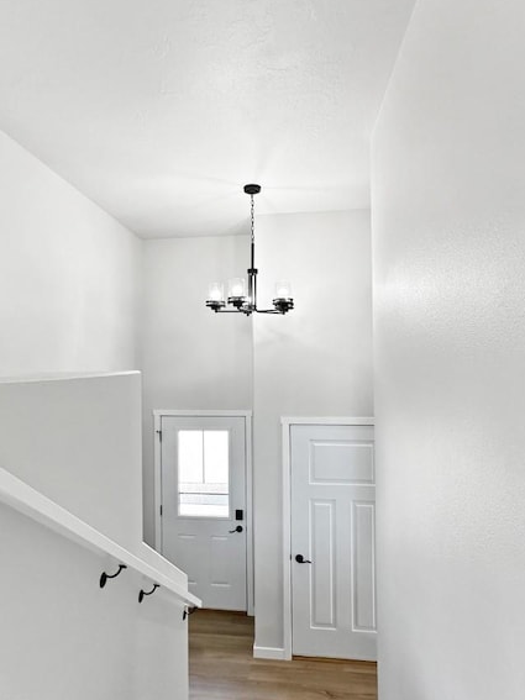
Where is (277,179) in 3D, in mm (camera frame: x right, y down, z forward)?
(86, -1043, 3598)

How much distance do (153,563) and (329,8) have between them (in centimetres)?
223

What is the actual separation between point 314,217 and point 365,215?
0.37 m

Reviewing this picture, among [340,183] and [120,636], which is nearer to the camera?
[120,636]

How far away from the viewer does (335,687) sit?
153 inches

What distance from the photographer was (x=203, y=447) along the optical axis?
5.07 m

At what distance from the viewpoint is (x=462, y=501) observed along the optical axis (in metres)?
1.33

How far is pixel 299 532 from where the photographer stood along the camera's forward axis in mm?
4341

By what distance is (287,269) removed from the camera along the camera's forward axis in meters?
4.42

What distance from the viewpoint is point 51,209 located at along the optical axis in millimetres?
3243

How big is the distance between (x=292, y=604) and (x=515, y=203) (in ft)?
12.9

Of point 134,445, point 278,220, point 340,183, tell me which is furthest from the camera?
point 278,220

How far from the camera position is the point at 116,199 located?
3880 mm

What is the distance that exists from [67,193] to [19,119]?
0.87m

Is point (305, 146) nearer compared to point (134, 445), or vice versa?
point (134, 445)

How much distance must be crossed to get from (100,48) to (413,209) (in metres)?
1.24

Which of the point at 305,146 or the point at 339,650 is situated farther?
the point at 339,650

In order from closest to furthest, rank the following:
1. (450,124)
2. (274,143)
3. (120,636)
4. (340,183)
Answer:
(450,124), (120,636), (274,143), (340,183)

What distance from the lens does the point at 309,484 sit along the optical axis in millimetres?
4343

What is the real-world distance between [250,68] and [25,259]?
1494mm

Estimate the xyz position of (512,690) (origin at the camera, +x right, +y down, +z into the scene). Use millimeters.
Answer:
(435, 597, 1031)

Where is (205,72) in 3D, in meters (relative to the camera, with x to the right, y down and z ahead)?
(-0.22, -1.07, 2.25)

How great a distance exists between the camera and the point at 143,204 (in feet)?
13.2
